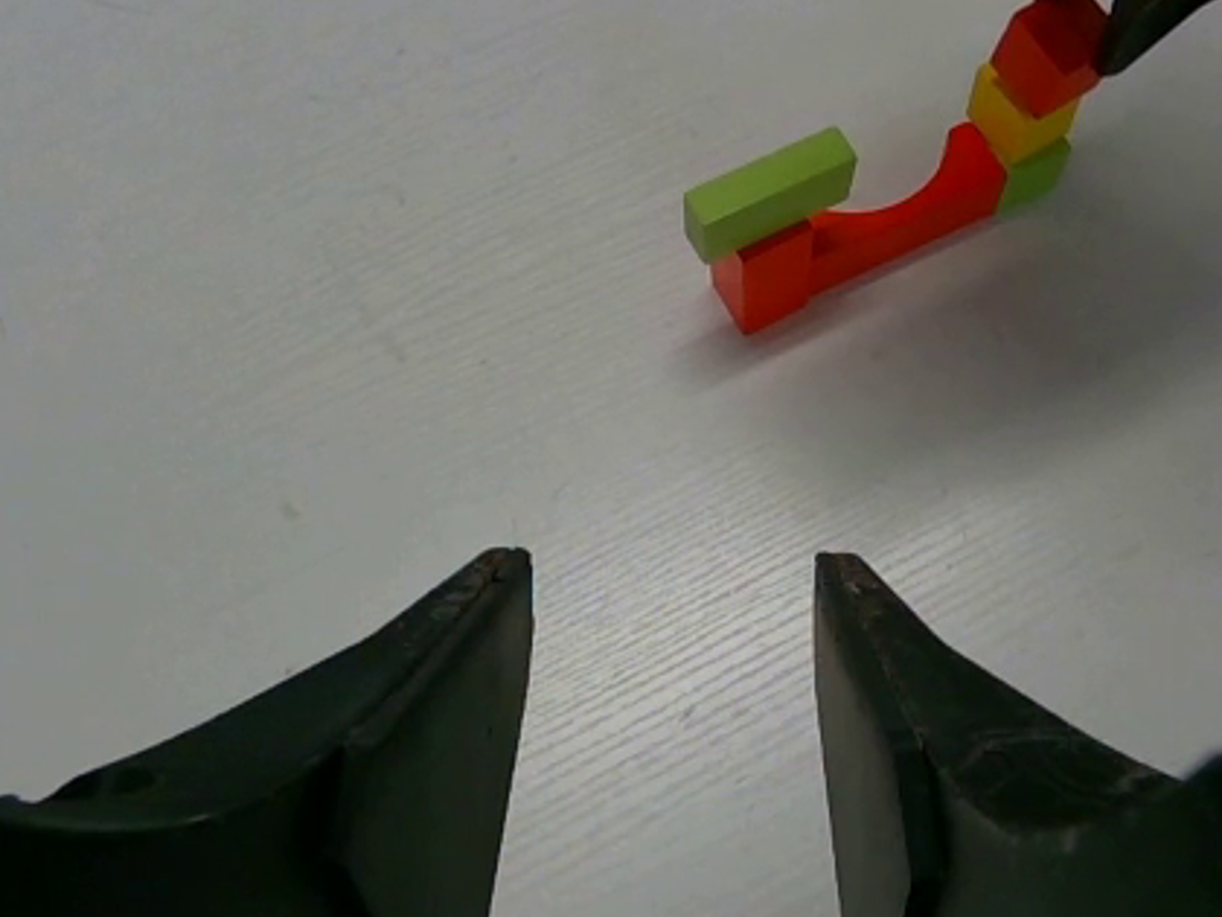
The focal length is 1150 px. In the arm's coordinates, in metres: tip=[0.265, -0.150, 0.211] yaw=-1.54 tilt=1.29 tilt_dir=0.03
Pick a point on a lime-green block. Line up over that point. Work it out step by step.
Lime-green block: at (734, 211)
Going straight down, the gripper lands at: (696, 775)
Offset right in the picture ≈ 0.010 m
Offset up in the picture ≈ 0.146 m
Picture right, in the arm's axes = (cos(yaw), sin(yaw)) = (cos(-1.54), sin(-1.54)) = (0.031, -1.000)
Picture up, in the arm's axes = (-sin(yaw), cos(yaw)) = (1.000, 0.031)
Move = offset right × picture right + offset up × picture up = 0.010 × (0.031, -1.000) + 0.146 × (1.000, 0.031) = (0.146, -0.005) m
Target = tip + move = (0.265, -0.150) + (0.146, -0.005) = (0.411, -0.155) m
Length of the move = √(0.146² + (-0.005)²) = 0.146 m
Lined up before moving (within 0.02 m)? 0.146 ≥ 0.02, so no
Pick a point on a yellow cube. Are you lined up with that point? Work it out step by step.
Yellow cube: at (1016, 138)
Going straight down, the gripper lands at: (696, 775)
Offset right in the picture ≈ 0.101 m
Offset up in the picture ≈ 0.192 m
Picture right, in the arm's axes = (cos(yaw), sin(yaw)) = (cos(-1.54), sin(-1.54)) = (0.031, -1.000)
Picture up, in the arm's axes = (-sin(yaw), cos(yaw)) = (1.000, 0.031)
Move = offset right × picture right + offset up × picture up = 0.101 × (0.031, -1.000) + 0.192 × (1.000, 0.031) = (0.195, -0.095) m
Target = tip + move = (0.265, -0.150) + (0.195, -0.095) = (0.460, -0.245) m
Length of the move = √(0.195² + (-0.095)²) = 0.217 m
Lined up (within 0.02 m)? 0.217 ≥ 0.02, so no
